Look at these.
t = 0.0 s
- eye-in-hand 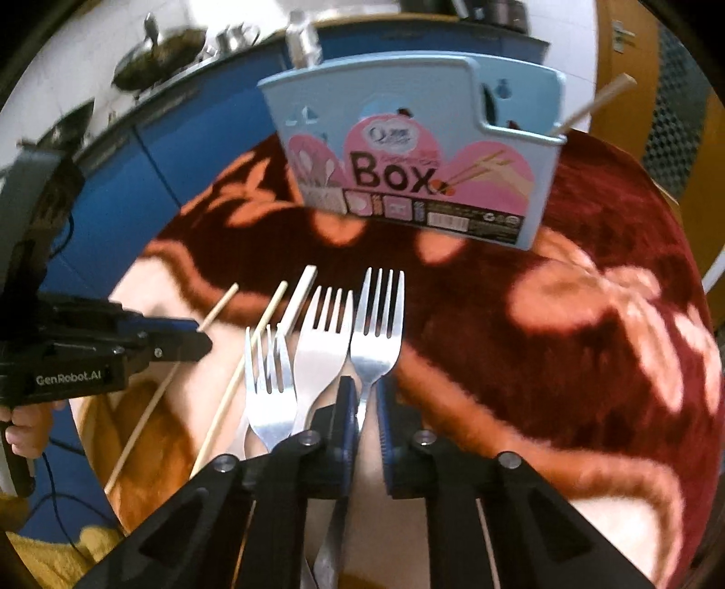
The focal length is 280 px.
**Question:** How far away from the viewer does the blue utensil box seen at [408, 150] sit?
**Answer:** approximately 13.2 centimeters

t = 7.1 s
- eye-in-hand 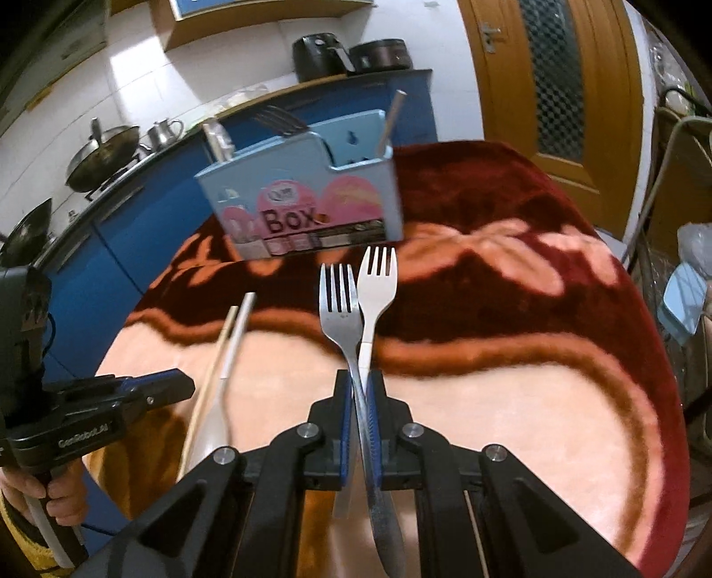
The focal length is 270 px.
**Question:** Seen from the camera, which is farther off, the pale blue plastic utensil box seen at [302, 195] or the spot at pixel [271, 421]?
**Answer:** the pale blue plastic utensil box seen at [302, 195]

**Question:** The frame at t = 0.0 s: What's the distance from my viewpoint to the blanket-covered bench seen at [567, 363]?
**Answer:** approximately 10.8 centimeters

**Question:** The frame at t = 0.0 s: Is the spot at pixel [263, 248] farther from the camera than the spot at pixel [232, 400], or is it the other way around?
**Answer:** the spot at pixel [263, 248]

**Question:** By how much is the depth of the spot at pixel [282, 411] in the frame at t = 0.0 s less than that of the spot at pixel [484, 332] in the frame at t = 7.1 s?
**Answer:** 2.8 centimeters

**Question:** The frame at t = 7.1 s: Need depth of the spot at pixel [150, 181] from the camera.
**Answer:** approximately 50.6 centimeters

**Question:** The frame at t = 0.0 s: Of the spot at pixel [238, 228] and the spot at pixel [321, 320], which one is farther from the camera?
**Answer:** the spot at pixel [238, 228]

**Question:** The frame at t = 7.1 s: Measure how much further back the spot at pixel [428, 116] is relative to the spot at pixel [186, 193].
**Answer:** approximately 58.8 centimeters

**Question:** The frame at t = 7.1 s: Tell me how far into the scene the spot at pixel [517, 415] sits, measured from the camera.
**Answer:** approximately 11.1 centimeters

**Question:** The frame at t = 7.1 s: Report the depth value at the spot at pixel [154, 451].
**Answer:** approximately 14.3 centimeters

